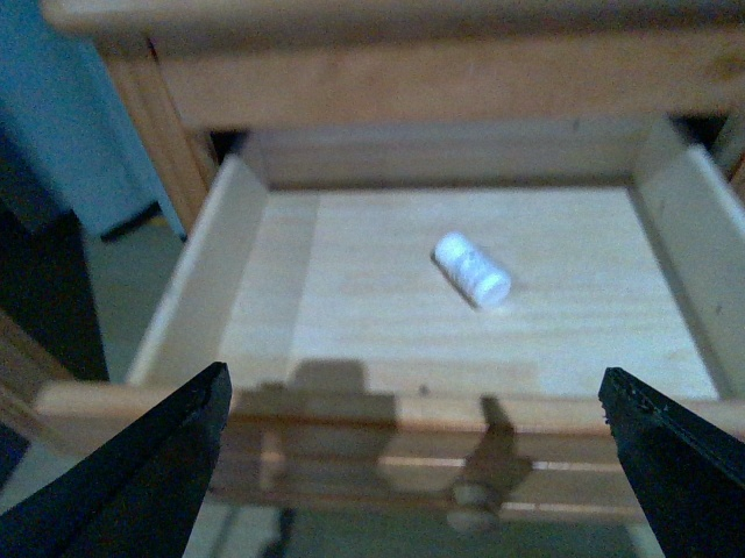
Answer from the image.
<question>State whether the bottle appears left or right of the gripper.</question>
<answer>Right, that's it.</answer>
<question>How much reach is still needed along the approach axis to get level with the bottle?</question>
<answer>About 21.8 centimetres, forward only.</answer>
